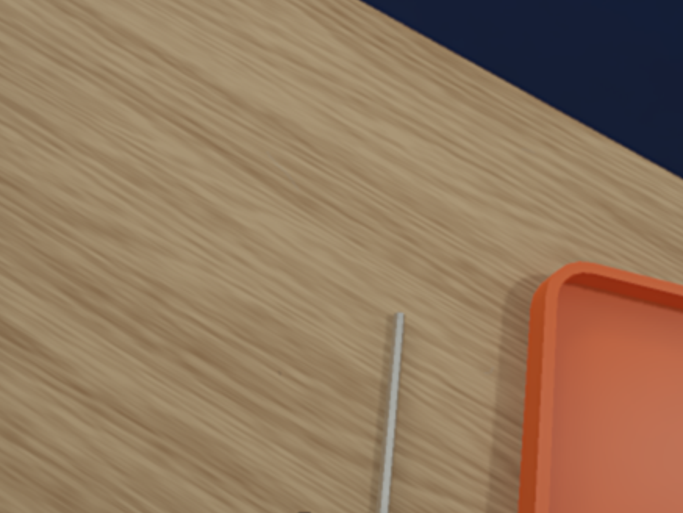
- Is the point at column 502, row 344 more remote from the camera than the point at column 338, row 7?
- Nope.
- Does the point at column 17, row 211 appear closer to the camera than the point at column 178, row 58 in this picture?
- Yep.
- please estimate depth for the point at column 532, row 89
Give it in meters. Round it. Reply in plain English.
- The point at column 532, row 89 appears at a camera distance of 0.72 metres.
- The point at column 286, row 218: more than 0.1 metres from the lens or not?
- Yep.
